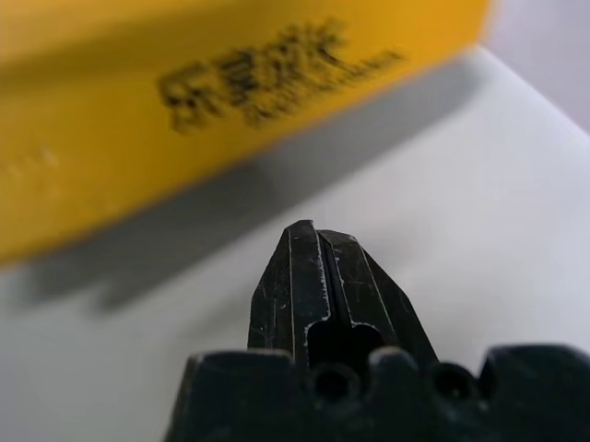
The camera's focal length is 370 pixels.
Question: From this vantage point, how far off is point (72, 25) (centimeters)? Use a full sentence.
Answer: Looking through the camera, point (72, 25) is about 7.1 cm away.

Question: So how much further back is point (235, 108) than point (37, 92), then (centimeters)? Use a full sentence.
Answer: How much farther point (235, 108) is than point (37, 92) from the camera: 2.2 cm.

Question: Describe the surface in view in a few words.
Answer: A plain, pale grey or white surface

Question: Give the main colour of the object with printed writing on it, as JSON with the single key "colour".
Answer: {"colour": "yellow"}

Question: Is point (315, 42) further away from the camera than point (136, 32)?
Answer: yes

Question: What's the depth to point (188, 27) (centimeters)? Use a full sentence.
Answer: The z-distance from the camera to point (188, 27) is 7.8 cm.

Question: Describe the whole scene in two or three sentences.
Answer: A blurry yellow object with dark printed characters extends across the top of the view, casting a shadow on a pale, smooth surface. In the foreground, the dark, scuffed jaws of a gripper point towards it, with nothing visibly held between them.

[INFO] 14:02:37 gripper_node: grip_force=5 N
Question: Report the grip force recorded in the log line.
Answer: The recorded grip force is 5 N.

